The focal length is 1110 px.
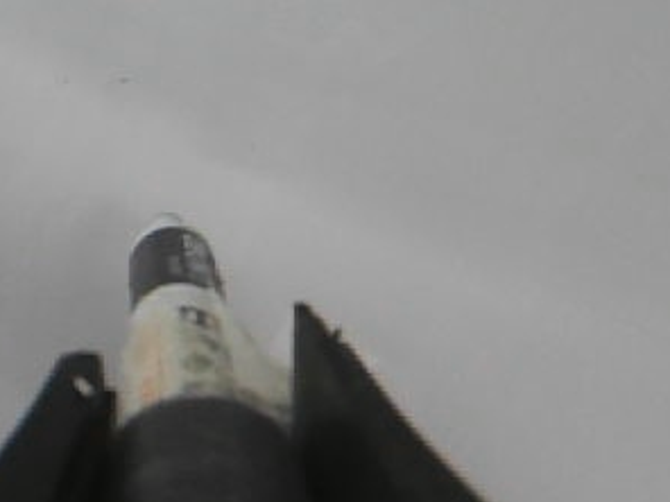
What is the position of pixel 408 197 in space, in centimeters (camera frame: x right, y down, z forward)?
(1.5, -1.1, 24.0)

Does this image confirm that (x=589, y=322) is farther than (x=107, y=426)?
Yes

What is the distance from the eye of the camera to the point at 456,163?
0.235 meters

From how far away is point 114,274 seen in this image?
0.266 m

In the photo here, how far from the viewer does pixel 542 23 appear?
0.735ft

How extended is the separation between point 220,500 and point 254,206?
0.165 m

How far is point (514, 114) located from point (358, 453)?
0.149 metres

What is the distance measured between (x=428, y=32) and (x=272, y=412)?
14.2 centimetres

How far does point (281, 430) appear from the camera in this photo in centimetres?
9.7

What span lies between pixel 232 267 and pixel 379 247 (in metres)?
0.035

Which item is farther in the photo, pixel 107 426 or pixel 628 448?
pixel 628 448

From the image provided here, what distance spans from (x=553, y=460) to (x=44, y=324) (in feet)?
0.405

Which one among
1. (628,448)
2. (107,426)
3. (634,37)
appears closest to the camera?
(107,426)

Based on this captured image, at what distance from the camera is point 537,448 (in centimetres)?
25.6

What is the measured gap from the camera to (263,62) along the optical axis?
235 millimetres

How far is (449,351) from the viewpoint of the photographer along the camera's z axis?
0.824 feet

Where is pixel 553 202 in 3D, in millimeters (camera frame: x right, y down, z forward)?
(44, -10, 234)

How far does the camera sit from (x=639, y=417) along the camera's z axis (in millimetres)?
247

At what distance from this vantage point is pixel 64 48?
24.4cm

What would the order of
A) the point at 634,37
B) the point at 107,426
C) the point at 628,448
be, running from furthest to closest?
the point at 628,448 > the point at 634,37 > the point at 107,426

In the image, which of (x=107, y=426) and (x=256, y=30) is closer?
(x=107, y=426)

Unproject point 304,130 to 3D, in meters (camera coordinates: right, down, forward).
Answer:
(-0.006, -0.026, 0.239)

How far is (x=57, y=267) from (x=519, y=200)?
0.365 feet
